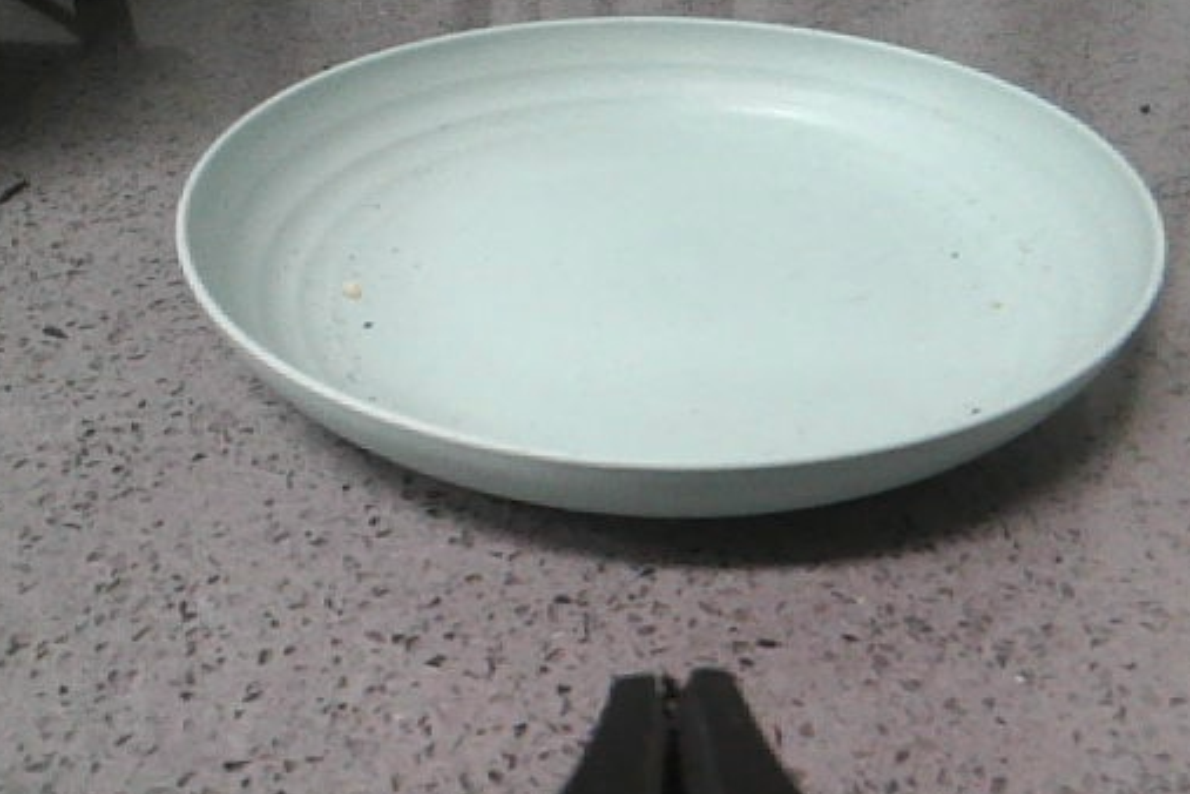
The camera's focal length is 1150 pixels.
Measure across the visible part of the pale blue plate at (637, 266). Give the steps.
Actual size ≈ 17.9 cm
Edge pixels: (184, 266), (1160, 266)
Apparent size = 1160 - 184 = 976 px
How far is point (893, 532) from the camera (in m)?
0.202
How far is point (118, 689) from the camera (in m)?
0.168
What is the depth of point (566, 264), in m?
0.263
